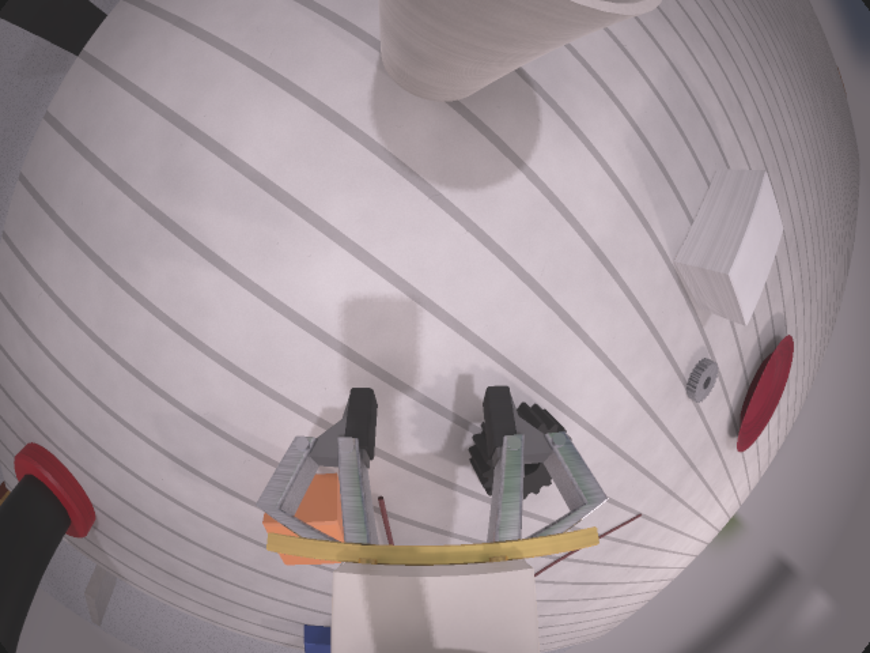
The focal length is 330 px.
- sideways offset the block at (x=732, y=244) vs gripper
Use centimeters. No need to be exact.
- Right: 19 cm
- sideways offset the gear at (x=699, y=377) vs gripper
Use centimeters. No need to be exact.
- Right: 23 cm
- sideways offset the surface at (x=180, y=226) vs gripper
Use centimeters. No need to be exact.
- Left: 11 cm
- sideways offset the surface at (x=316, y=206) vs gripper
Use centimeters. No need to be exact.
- Left: 5 cm
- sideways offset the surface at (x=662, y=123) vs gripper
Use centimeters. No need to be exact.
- Right: 15 cm
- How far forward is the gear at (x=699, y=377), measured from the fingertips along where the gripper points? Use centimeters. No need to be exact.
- ~5 cm
